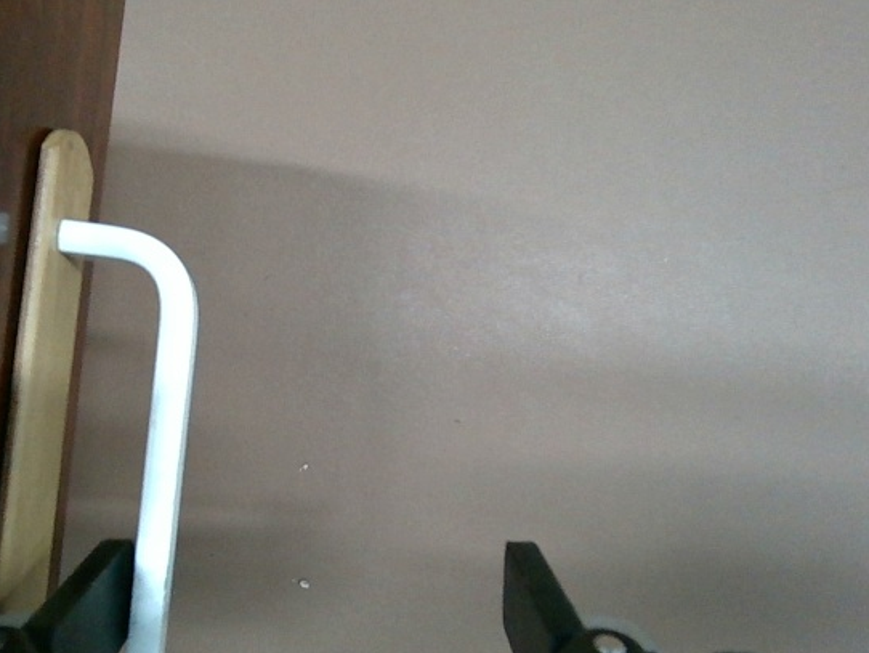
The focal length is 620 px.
Q1. Test item: indicate whether the white handle at (87, 239) is located left or right of the gripper.
A1. Left.

Q2. Should the arm shift up or down, in the image from its camera, to be aimed at the white handle at (87, 239)?
A2. Up.

